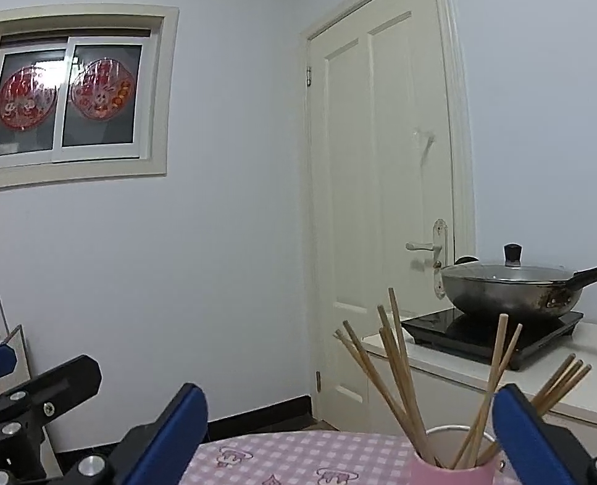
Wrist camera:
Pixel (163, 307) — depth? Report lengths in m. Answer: Roughly 1.589 m
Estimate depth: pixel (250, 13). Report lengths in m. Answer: Roughly 1.758 m
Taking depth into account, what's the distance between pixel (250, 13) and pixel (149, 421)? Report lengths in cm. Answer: Roughly 206.6 cm
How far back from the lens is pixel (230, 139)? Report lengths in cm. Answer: Roughly 173.4 cm
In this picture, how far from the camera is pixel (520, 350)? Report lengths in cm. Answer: Roughly 50.6 cm
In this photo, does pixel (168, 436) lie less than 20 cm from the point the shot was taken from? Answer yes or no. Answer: Yes
